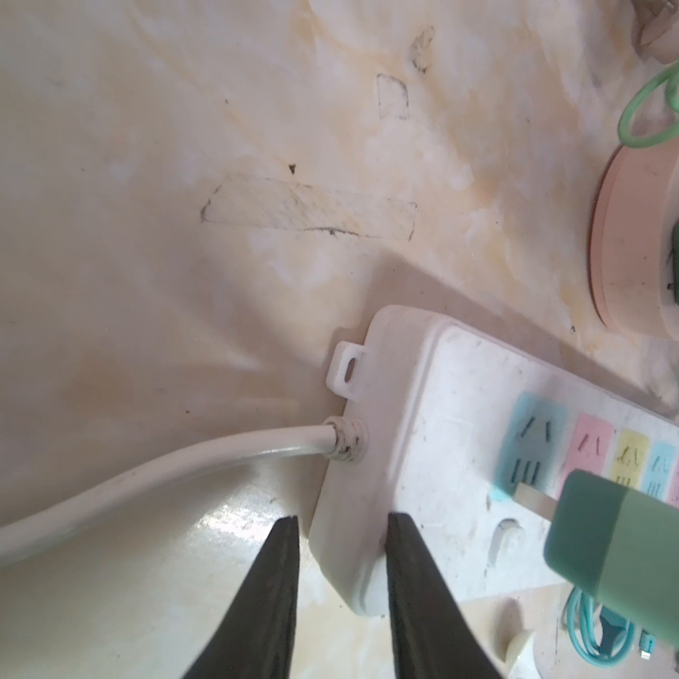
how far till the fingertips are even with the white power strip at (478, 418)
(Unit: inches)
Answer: 1.0 in.
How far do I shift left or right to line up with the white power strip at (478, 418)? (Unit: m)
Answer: 0.042 m to the right.
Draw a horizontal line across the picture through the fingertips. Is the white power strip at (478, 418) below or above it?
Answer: Above.
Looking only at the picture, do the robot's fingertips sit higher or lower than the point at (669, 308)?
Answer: Lower.
